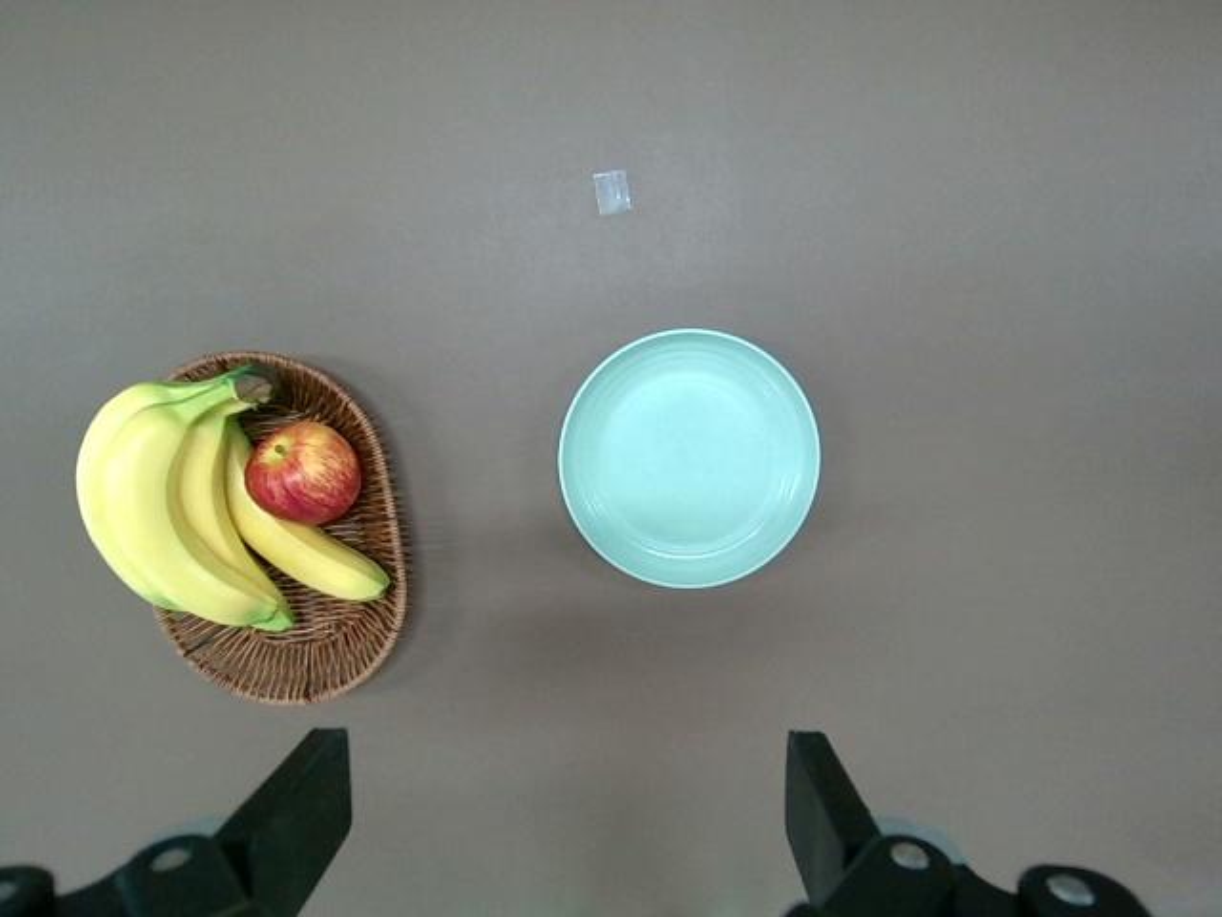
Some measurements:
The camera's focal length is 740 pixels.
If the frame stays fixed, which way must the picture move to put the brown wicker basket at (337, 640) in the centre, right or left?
right
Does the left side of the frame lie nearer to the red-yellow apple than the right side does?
yes
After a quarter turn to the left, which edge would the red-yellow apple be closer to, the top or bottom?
bottom
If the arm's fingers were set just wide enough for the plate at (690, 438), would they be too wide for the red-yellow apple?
yes
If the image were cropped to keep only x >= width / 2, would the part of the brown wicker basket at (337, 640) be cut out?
yes
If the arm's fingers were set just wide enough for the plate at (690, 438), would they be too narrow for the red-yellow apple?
no
